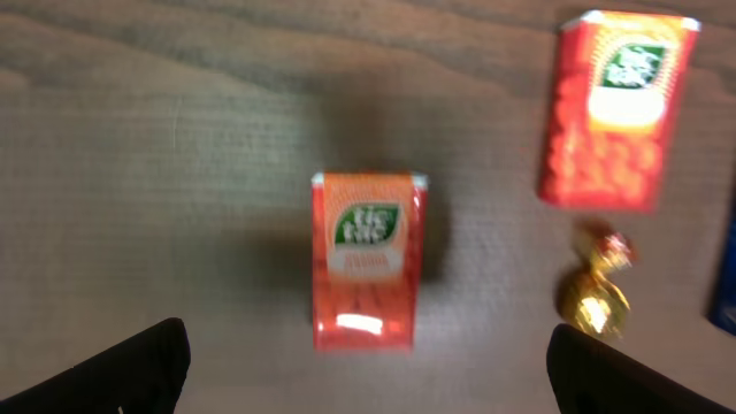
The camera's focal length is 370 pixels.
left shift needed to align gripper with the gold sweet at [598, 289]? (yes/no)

no

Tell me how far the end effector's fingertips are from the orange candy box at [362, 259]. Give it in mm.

39 mm

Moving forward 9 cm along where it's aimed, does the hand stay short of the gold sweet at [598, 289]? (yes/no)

no

